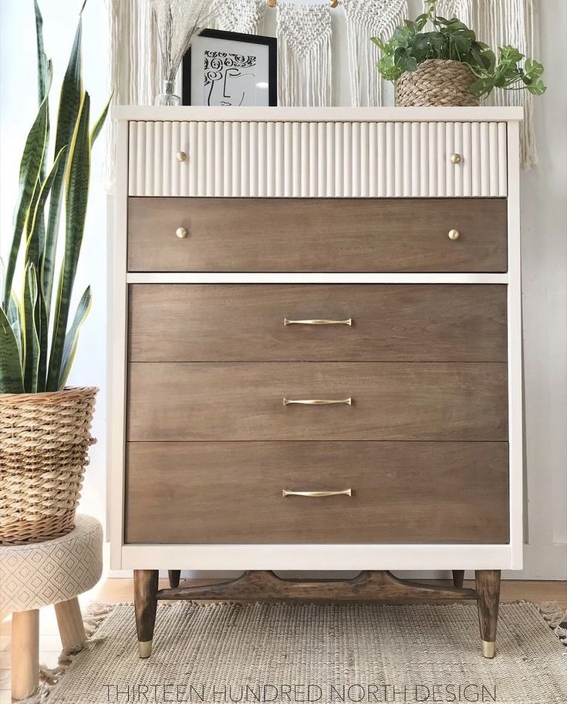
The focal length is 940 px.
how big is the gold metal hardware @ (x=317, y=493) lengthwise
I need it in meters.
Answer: 0.15 m
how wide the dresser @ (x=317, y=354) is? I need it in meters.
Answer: 0.88 m
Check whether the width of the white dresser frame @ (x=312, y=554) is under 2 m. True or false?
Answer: true
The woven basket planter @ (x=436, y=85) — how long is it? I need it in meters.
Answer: 0.18 m
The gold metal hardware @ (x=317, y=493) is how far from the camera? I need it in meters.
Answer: 2.02 m
